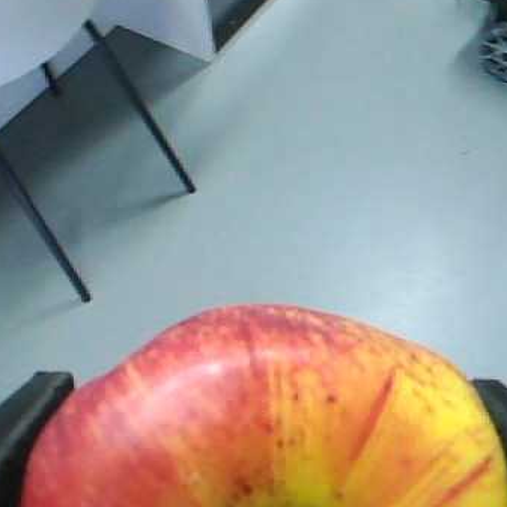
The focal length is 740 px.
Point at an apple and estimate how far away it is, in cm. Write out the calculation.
Pixel: (274, 479)
Edge pixels: (27, 467), (506, 467)
Apparent size = 506 - 27 = 479 px
Actual size ≈ 6.4 cm
Distance from the camera = focal length · actual size / apparent size = 740 · 6.4 / 479 = 9.9 cm
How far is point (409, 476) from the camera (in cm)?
9.7
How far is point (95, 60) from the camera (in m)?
1.981
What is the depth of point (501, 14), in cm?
182.7
